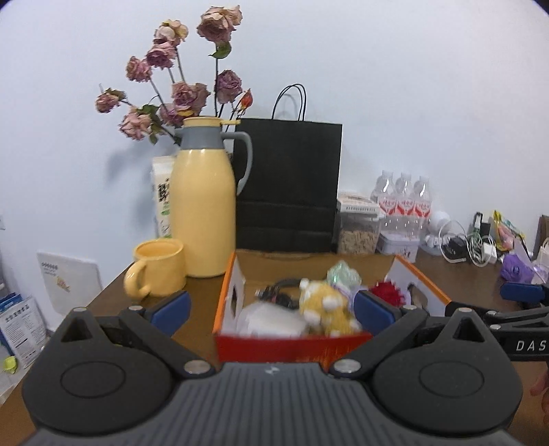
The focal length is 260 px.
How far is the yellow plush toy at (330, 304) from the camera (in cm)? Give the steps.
Real size ≈ 6.0 cm
Edges: (304, 318), (346, 297)
Apparent size = √((346 − 304)² + (318 − 297)²) = 47 px
Depth = focal length × real size ÷ apparent size = 260 × 6.0 ÷ 47 = 33.2 cm
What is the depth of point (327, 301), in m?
0.300
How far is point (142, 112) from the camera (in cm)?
45.9
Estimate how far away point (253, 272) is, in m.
0.474
